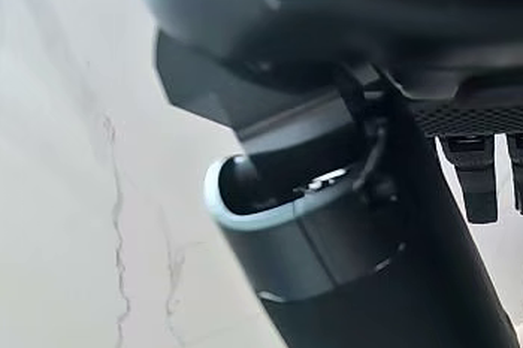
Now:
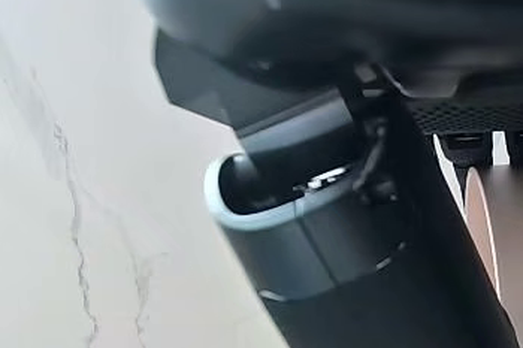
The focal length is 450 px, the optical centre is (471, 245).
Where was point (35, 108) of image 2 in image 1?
[87, 97]
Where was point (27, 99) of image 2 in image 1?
[80, 88]
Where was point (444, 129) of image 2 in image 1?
on the gripper
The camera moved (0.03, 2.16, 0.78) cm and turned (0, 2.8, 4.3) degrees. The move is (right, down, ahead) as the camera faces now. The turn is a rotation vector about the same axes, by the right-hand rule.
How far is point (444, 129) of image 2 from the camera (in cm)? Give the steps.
Same point in image 1: it moves with the camera, so can't triangulate
Depth by eye ≈ 10.1 cm
